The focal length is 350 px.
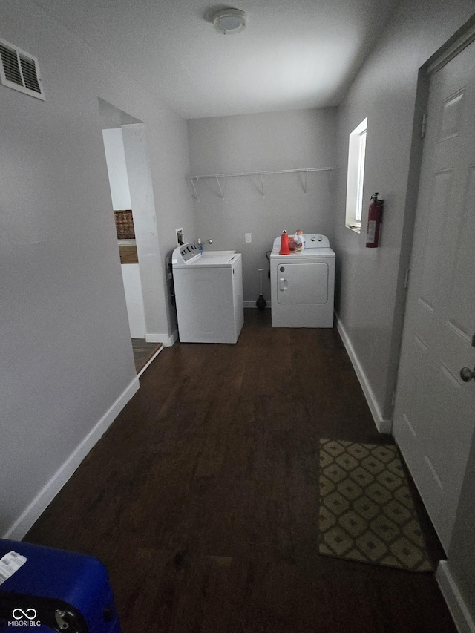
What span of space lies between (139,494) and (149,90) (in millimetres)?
3100

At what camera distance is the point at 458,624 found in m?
1.14

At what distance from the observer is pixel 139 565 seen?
1425mm

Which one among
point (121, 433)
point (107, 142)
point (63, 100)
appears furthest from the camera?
point (107, 142)

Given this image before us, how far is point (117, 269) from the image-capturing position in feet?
8.06

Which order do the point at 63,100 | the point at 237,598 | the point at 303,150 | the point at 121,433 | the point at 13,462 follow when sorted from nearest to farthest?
the point at 237,598 → the point at 13,462 → the point at 63,100 → the point at 121,433 → the point at 303,150

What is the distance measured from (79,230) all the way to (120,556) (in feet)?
5.47

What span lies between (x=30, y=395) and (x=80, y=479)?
61 centimetres

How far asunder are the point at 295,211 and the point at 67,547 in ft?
12.6

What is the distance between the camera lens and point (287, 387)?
269cm

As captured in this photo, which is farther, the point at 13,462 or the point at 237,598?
the point at 13,462

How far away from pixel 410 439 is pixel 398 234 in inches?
41.9

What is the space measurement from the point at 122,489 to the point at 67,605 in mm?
1051

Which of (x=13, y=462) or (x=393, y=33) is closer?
(x=13, y=462)

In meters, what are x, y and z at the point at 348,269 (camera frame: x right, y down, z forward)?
(1.06, -0.45, 3.30)

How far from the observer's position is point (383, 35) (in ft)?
6.83

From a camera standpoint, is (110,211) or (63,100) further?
(110,211)

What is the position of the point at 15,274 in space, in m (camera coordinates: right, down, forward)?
(-0.99, -0.18, 1.54)

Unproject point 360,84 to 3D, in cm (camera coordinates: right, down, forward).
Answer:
(96, -182, 270)

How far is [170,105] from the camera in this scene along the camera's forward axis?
344 centimetres

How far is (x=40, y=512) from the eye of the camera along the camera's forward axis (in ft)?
5.52

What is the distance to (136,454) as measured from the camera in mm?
2066

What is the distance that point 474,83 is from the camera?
1167 millimetres
